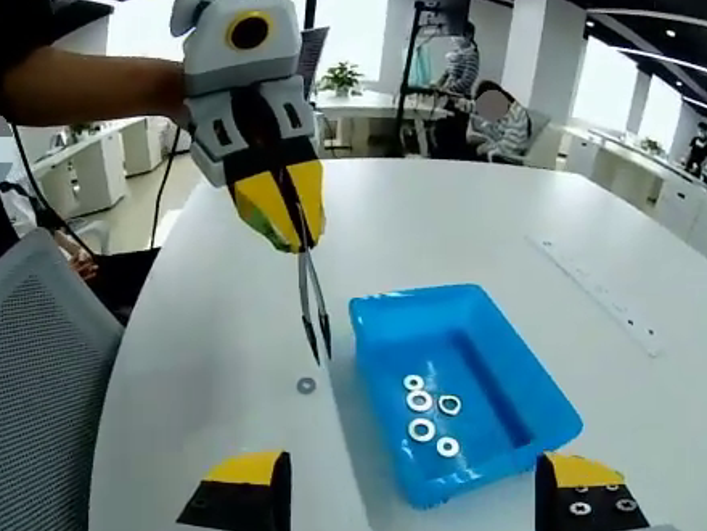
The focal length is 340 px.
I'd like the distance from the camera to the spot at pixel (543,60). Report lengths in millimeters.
3080 mm.
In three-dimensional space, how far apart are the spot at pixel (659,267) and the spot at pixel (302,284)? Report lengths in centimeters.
66.6 cm.
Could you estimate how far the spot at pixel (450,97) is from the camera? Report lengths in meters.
2.075 m.
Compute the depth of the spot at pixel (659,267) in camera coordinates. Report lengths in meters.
0.458 m.
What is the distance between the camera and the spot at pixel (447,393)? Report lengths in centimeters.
25.2 cm.
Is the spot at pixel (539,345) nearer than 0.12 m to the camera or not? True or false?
False.
